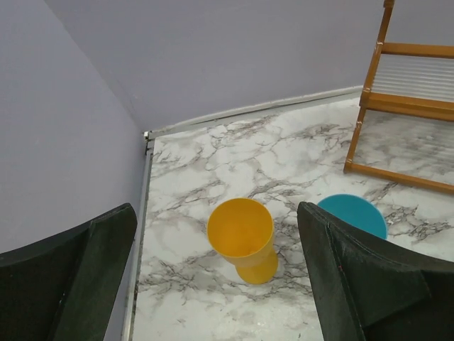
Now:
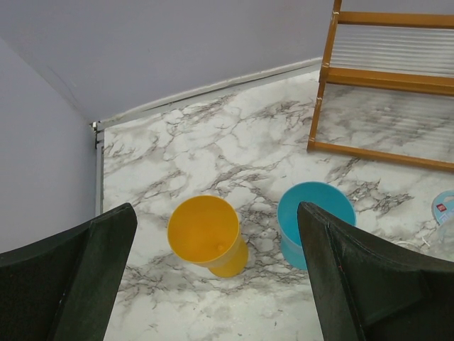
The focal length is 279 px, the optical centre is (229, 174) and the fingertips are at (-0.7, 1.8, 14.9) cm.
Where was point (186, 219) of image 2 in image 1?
[222, 221]
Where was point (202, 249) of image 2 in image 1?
[235, 251]
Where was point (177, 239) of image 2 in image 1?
[212, 239]
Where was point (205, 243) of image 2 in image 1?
[238, 246]
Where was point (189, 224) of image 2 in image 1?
[226, 224]
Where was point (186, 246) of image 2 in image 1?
[221, 244]
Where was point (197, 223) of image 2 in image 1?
[233, 225]
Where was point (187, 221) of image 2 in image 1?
[224, 221]
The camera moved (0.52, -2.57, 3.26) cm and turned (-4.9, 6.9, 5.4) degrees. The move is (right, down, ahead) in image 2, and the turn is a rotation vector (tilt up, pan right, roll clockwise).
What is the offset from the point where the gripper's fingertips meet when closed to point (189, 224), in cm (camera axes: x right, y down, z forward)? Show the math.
Match in image 1: (226, 224)
Lens distortion: small
Without the rotation = (226, 224) rotated by (4.9, -6.9, -5.4) degrees = (196, 202)
Disparity in y = 202 − 224 = -22 px
Pixels from centre = 202 − 174 = 28 px
Depth = (focal length × move down − pixels from centre × move ahead) / disparity = (279 × (-2.57) − 28 × 3.26) / (-22) = (-717.03 − 91.28) / (-22) = -808.31 / (-22) = 36.7 cm
Right of the camera = (x − centre x) × depth / focal length = (189 − 229) × 36.7 / 279 = -5.3 cm
Down from the camera = (y − centre y) × depth / focal length = (224 − 174) × 36.7 / 279 = 6.6 cm
From the fingertips = (right, down, depth) − fingertips = (-5.3, 6.6, 36.7) − (-0.7, 1.8, 14.9) = (-4.6, 4.8, 21.8) cm
Would closing now pinch that exact spot? no
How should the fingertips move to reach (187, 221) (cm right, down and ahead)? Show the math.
Match in image 1: (224, 221)
Lens distortion: small
Without the rotation = (224, 221) rotated by (4.9, -6.9, -5.4) degrees = (194, 199)
Disparity in y = 199 − 221 = -22 px
Pixels from centre = 199 − 174 = 25 px
Depth = (focal length × move down − pixels from centre × move ahead) / disparity = (279 × (-2.57) − 25 × 3.26) / (-22) = (-717.03 − 81.5) / (-22) = -798.53 / (-22) = 36.3 cm
Right of the camera = (x − centre x) × depth / focal length = (187 − 229) × 36.3 / 279 = -5.5 cm
Down from the camera = (y − centre y) × depth / focal length = (221 − 174) × 36.3 / 279 = 6.1 cm
From the fingertips = (right, down, depth) − fingertips = (-5.5, 6.1, 36.3) − (-0.7, 1.8, 14.9) = (-4.8, 4.3, 21.4) cm
Would closing now pinch that exact spot? no
